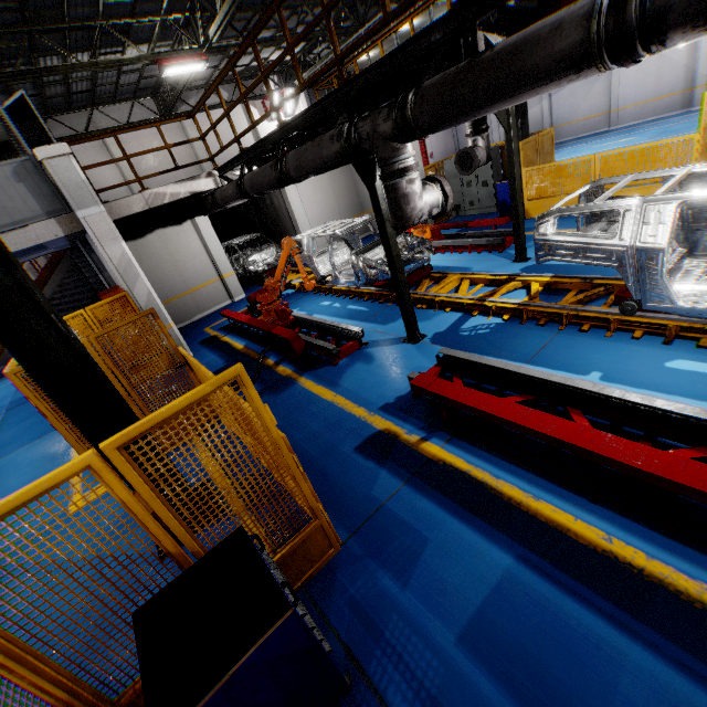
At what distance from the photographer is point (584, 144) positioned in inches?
828

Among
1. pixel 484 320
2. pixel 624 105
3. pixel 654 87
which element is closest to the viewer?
pixel 484 320

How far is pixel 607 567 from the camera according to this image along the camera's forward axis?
2744 millimetres

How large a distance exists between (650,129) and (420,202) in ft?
73.4

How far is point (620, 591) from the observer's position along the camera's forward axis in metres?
2.59

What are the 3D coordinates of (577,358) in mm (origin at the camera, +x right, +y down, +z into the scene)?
(3117, 69, 4926)

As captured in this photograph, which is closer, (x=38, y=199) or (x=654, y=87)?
(x=38, y=199)

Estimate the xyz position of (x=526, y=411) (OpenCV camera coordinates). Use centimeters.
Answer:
(173, 58, 355)

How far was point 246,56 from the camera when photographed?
57.3 ft

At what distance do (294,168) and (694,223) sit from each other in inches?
239

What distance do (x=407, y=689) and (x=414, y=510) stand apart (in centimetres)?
142

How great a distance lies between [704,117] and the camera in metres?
7.81

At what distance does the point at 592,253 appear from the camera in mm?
4688

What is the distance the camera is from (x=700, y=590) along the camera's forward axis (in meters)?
2.46

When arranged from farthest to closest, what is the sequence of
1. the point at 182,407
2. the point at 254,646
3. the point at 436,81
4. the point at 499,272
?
1. the point at 499,272
2. the point at 436,81
3. the point at 182,407
4. the point at 254,646

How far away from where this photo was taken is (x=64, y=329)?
3324 millimetres

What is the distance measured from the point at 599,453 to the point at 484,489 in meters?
1.15

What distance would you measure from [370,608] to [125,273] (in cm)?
898

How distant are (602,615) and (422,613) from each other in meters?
1.28

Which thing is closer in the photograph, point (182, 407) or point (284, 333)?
point (182, 407)

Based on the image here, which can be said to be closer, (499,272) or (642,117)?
(499,272)

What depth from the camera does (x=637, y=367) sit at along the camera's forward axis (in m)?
4.43

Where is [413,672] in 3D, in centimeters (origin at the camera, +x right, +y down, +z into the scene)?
(44, 231, 256)
